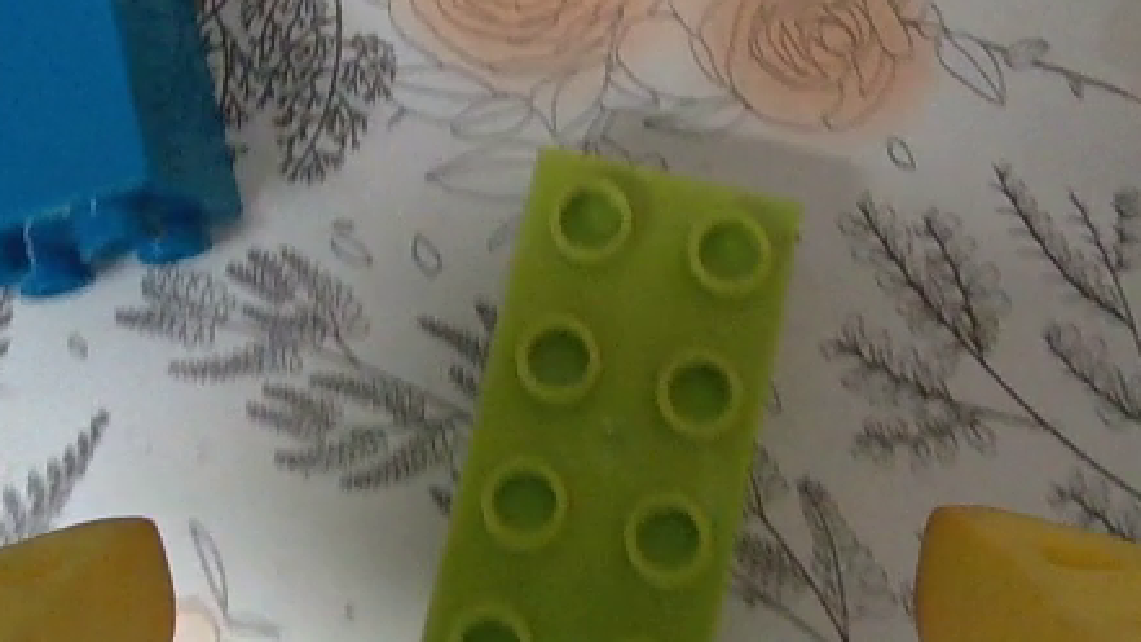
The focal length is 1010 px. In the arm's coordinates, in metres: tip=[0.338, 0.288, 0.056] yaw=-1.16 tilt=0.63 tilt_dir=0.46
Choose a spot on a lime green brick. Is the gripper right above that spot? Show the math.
Lime green brick: pixel (617, 451)
Going straight down, the gripper lands at: (550, 535)
Error right in the picture ~ 0.007 m
Error up in the picture ~ 0.009 m
Picture right, in the arm's axes = (cos(yaw), sin(yaw)) = (cos(-1.16), sin(-1.16)) = (0.399, -0.917)
Picture up, in the arm's axes = (-sin(yaw), cos(yaw)) = (0.917, 0.399)
Move = error right * picture right + error up * picture up = 0.007 * (0.399, -0.917) + 0.009 * (0.917, 0.399) = (0.011, -0.003) m
New position = tip + move = (0.338, 0.288) + (0.011, -0.003) = (0.349, 0.285) m
Length of the move = sqrt(0.011**2 + (-0.003)**2) = 0.011 m
Lined up (within 0.02 m)? 0.011 < 0.02, so yes
